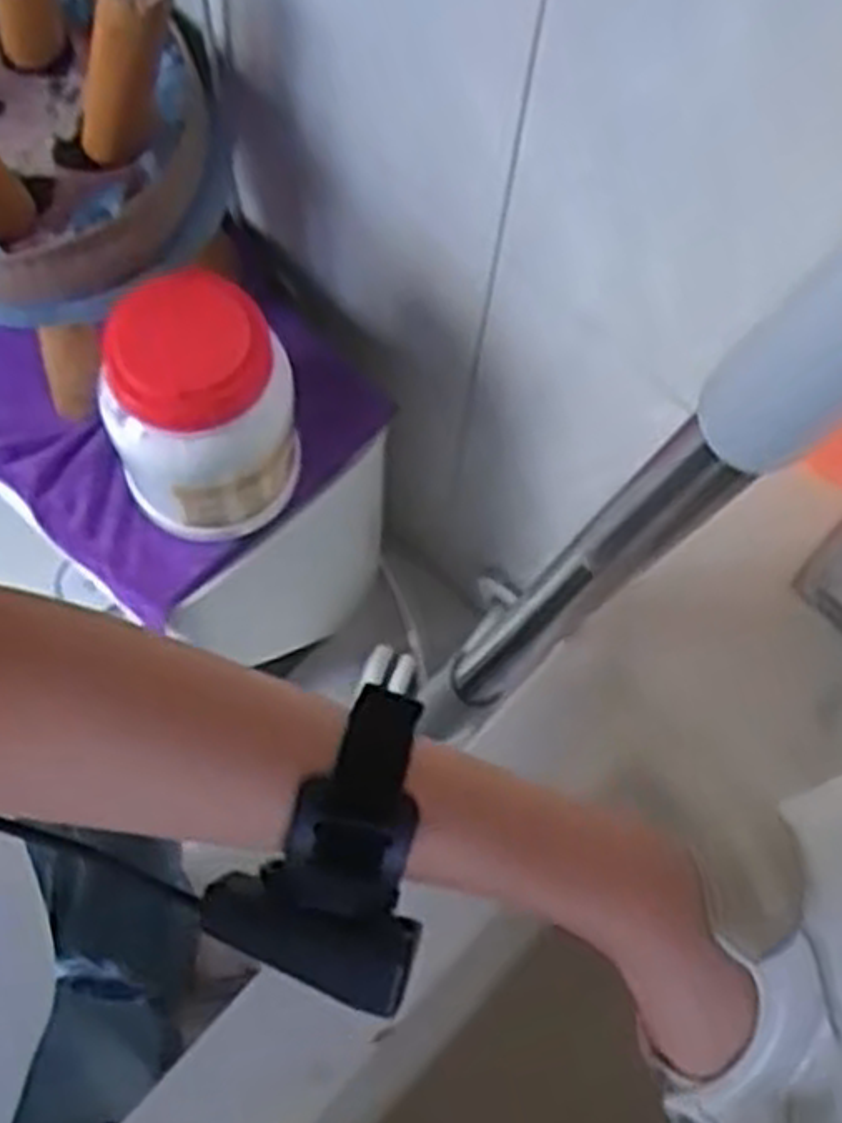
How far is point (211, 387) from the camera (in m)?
0.902
